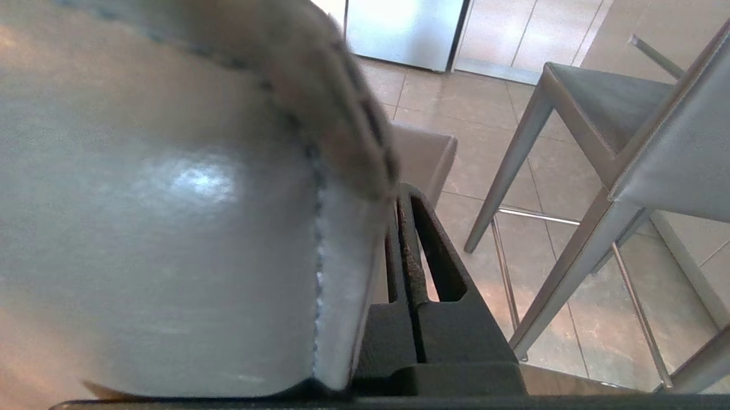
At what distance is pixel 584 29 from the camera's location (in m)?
1.903

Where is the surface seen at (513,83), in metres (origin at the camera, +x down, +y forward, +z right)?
(-0.713, 2.102, 0.838)

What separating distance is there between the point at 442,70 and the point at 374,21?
47.7 cm

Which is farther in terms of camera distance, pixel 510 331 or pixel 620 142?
pixel 510 331

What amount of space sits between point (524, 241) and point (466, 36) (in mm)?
1349

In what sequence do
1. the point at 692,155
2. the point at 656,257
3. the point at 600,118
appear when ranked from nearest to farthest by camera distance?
the point at 692,155 < the point at 600,118 < the point at 656,257

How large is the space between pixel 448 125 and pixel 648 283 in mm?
935

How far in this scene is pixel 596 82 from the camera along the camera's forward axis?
66.9cm

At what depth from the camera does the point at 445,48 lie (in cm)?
205.1

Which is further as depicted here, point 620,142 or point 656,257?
point 656,257

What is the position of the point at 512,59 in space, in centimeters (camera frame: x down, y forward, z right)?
(-83.9, 206.3, 82.0)

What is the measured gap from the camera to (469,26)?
6.444ft

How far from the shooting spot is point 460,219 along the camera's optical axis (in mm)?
1177

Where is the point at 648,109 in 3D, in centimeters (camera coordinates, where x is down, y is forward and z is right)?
(-16.2, 59.6, 46.0)

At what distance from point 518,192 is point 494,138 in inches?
14.21

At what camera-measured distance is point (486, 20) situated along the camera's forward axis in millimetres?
1919

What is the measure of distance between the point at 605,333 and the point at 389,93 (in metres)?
1.308

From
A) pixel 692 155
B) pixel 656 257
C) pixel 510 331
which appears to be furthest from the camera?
pixel 656 257

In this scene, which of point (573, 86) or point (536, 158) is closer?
point (573, 86)

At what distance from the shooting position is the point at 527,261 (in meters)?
1.083

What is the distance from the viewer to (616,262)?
3.712 feet

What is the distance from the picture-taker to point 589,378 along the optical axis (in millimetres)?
833

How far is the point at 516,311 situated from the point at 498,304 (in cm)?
4.8
